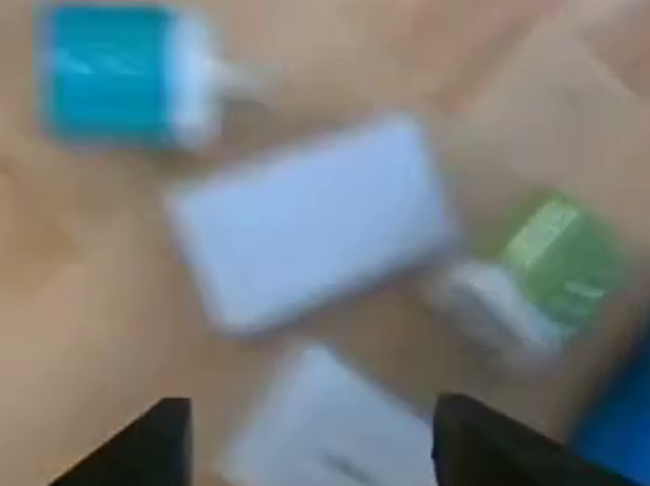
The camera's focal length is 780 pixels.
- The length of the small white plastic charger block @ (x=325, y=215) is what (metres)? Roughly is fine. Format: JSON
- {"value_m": 0.06}
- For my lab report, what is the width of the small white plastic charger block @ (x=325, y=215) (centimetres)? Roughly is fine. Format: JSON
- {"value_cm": 4}
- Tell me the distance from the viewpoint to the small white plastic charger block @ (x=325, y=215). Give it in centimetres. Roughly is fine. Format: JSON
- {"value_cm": 18}
